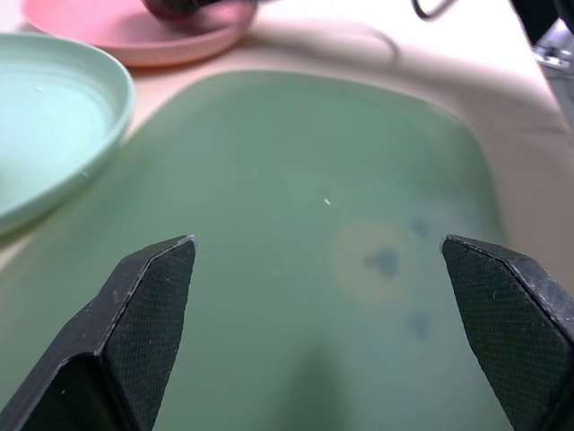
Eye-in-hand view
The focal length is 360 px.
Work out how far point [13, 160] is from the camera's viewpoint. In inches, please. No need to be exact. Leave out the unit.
8
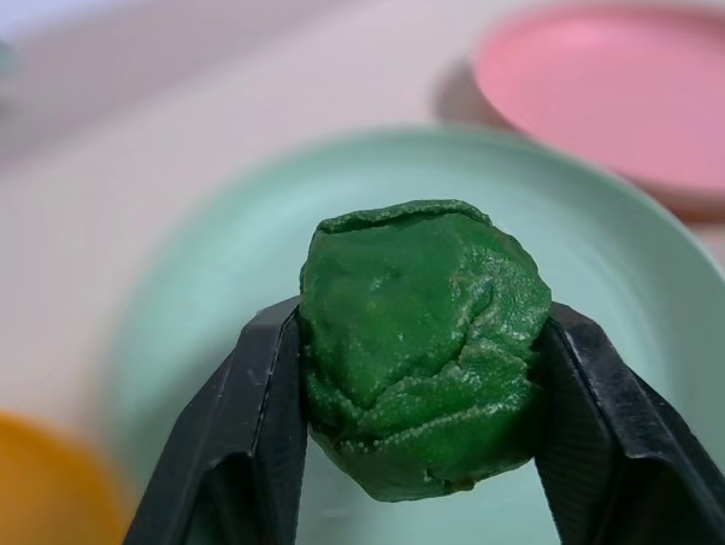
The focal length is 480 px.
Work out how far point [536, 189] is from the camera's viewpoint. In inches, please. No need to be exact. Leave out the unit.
8
